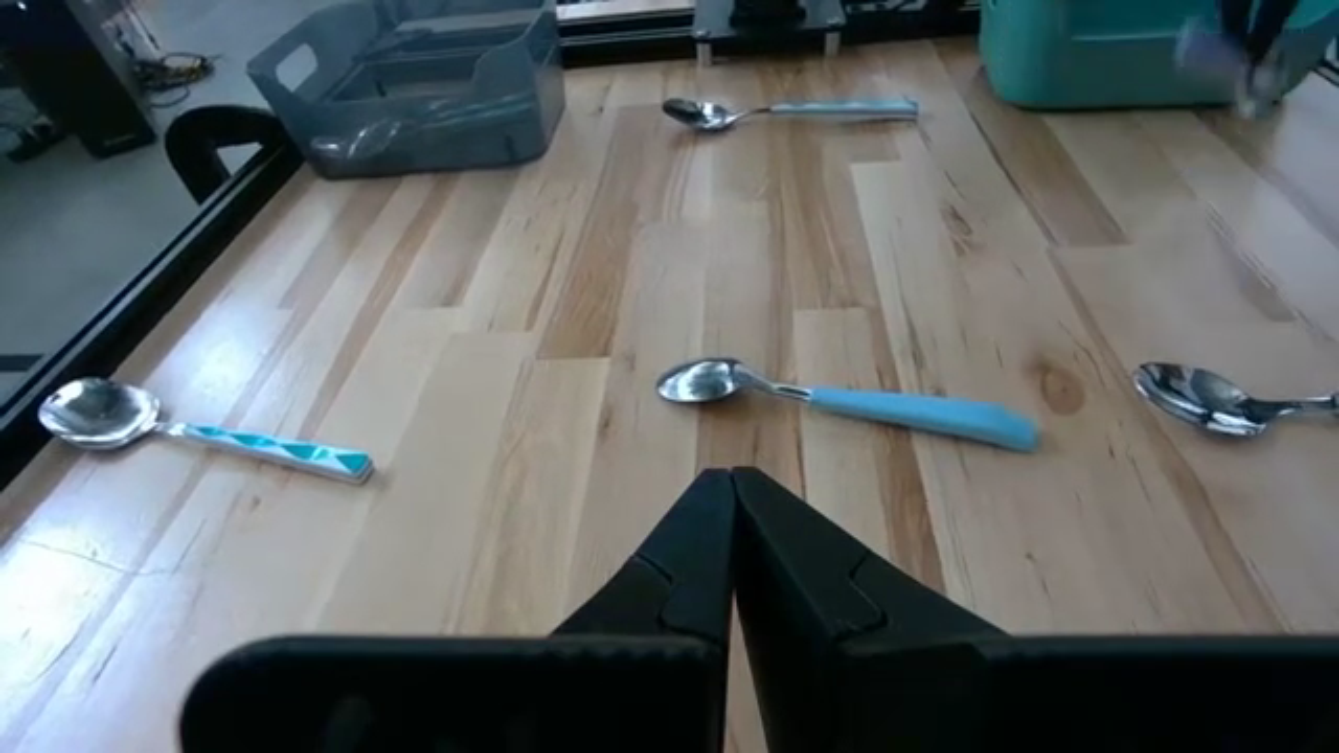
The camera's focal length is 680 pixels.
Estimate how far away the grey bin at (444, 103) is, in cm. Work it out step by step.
Real span ≈ 20.3 cm
Edge pixels: (264, 97), (560, 73)
Apparent span = √((560 − 264)² + (97 − 73)²) = 297 px
Depth = focal length × real span / apparent span = 680 × 20.3 / 297 = 46.5 cm
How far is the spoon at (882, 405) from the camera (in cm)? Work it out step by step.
Real span ≈ 15.3 cm
Edge pixels: (665, 375), (1034, 427)
Apparent span = √((1034 − 665)² + (427 − 375)²) = 373 px
Depth = focal length × real span / apparent span = 680 × 15.3 / 373 = 27.9 cm
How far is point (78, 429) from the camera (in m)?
0.314
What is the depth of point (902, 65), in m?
0.525
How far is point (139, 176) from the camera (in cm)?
265.3
